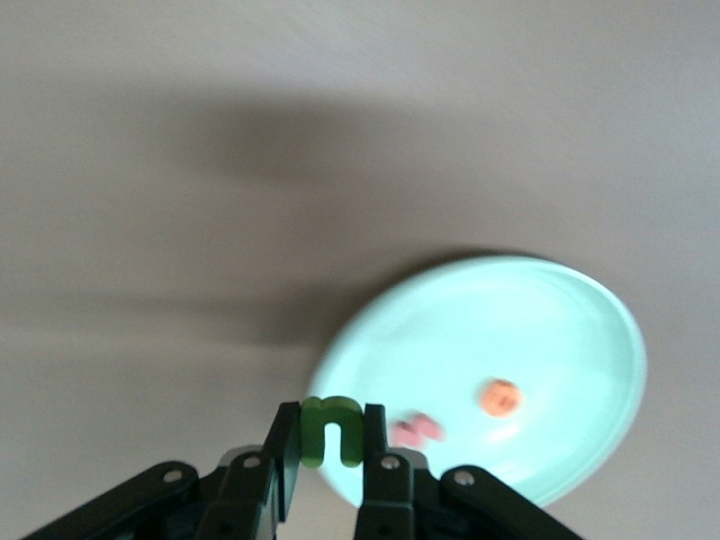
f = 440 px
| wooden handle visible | nope |
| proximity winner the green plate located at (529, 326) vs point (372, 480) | point (372, 480) |
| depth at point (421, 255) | 23.9 centimetres |
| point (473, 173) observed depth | 22.4 centimetres |
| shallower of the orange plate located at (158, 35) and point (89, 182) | not in view |
